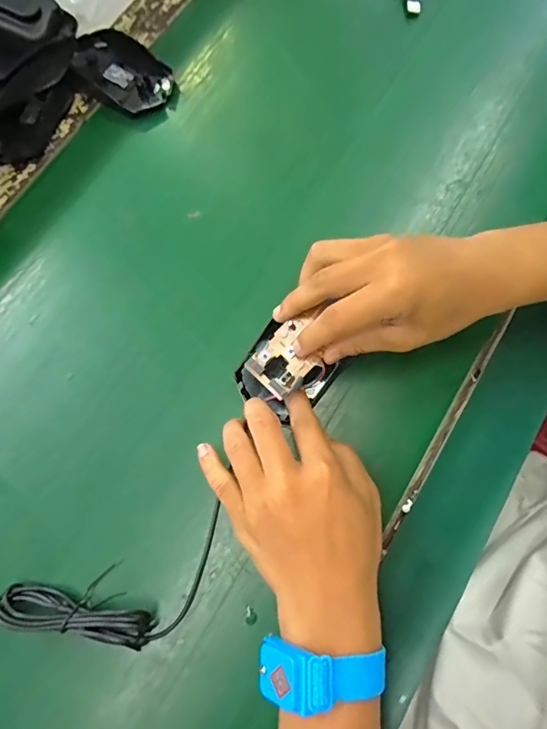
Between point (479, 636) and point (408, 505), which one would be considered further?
point (479, 636)

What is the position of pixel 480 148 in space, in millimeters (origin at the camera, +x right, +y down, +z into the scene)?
(177, -184, 392)

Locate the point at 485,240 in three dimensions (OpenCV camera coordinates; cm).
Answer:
(13.1, -7.7, 28.4)

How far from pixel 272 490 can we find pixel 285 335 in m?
0.109

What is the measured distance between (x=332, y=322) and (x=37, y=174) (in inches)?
12.42

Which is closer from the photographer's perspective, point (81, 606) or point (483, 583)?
point (81, 606)

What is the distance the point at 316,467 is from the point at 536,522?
26.8 cm

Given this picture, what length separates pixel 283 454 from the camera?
27.6cm

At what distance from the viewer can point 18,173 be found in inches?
16.15

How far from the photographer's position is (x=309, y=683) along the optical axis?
226 millimetres

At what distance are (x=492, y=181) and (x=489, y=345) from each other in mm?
151

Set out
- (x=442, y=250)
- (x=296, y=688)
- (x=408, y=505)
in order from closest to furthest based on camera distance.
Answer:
(x=296, y=688)
(x=442, y=250)
(x=408, y=505)

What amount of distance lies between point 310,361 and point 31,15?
1.241ft

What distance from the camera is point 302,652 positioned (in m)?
0.234

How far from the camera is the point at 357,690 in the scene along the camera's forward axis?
0.766 ft

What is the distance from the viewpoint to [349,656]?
23.5 cm

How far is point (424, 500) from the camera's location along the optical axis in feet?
1.034

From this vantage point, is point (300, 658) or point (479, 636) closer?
point (300, 658)

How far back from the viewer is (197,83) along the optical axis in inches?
16.92

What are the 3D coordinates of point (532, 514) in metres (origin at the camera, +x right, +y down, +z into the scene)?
(0.237, 0.137, 0.419)

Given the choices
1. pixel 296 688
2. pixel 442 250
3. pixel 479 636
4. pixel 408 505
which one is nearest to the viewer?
pixel 296 688

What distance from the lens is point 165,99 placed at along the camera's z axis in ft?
1.386

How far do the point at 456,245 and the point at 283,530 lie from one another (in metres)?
0.198
